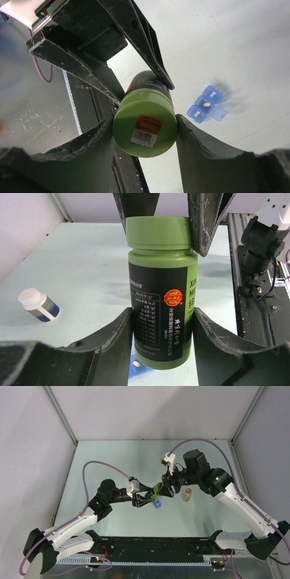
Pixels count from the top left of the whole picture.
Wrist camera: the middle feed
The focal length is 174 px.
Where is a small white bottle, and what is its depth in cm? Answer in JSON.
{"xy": [37, 307], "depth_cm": 38.9}
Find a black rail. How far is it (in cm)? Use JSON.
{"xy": [257, 314], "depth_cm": 40.2}
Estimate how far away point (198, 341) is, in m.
0.121
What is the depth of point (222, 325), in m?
0.396
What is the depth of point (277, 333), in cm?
36.8
